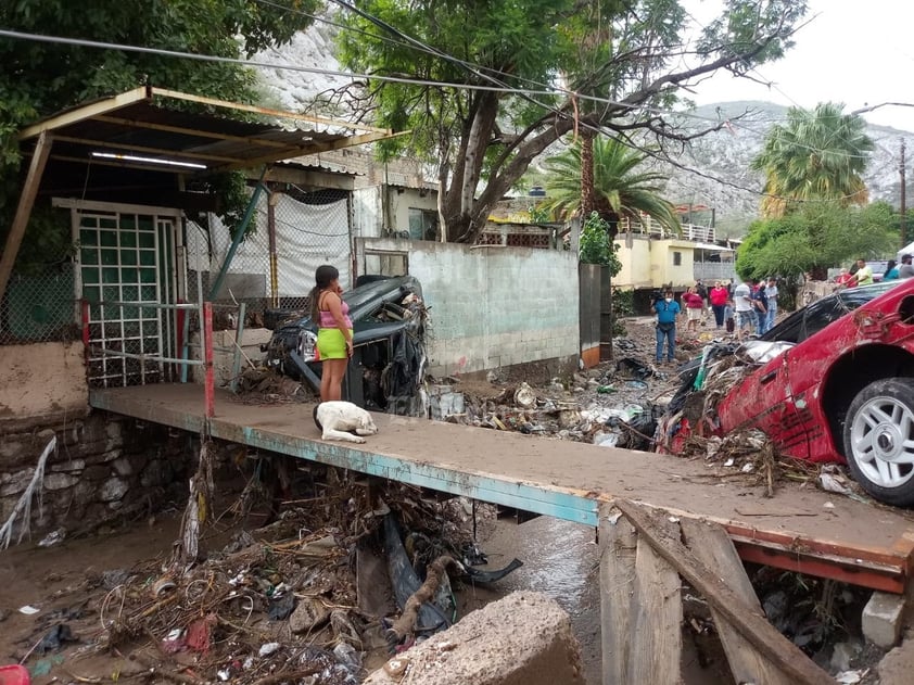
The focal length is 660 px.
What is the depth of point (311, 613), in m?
4.641
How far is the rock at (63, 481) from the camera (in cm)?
717.2
